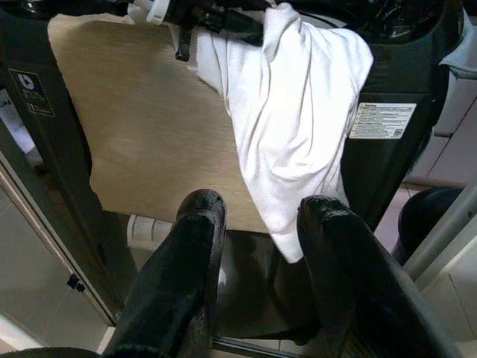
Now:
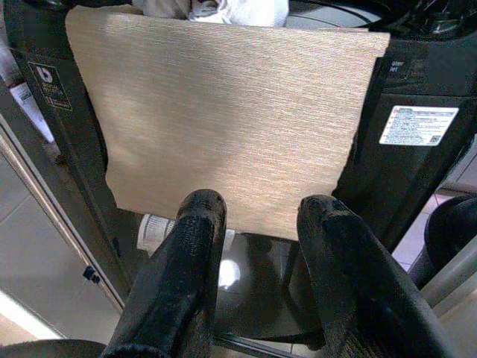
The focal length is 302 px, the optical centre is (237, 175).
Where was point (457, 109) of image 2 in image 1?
[415, 104]
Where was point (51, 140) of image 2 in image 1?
[32, 147]
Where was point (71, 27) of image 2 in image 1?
[53, 34]
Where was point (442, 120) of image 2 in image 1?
[403, 115]
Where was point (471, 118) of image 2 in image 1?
[428, 113]
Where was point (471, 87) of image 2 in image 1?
[427, 85]
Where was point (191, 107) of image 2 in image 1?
[173, 109]
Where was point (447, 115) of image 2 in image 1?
[407, 110]
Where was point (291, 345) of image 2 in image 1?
[279, 342]
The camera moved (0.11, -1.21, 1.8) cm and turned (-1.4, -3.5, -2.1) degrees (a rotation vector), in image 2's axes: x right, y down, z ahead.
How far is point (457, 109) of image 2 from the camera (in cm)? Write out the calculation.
Match in image 1: (415, 104)
Lens distortion: small
Corrected for the turn = (415, 104) rotated by (1.4, 3.5, 2.1) degrees = (445, 100)
Shift in x = 445 - 457 = -12 px
Pixels from centre = 445 - 237 = 208 px
Depth = (focal length * move right - pixels from centre * move ahead) / shift = (302 * 0.11 - 208 * 1.8) / (-12) = (33.22 - 374.4) / (-12) = -341.18 / (-12) = 28.4 cm
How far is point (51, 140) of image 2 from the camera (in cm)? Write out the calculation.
Match in image 1: (32, 147)
Lens distortion: small
Corrected for the turn = (32, 147) rotated by (1.4, 3.5, 2.1) degrees = (59, 134)
Shift in x = 59 - 51 = 8 px, too small to triangulate
Estimated depth ~ 48.2 cm
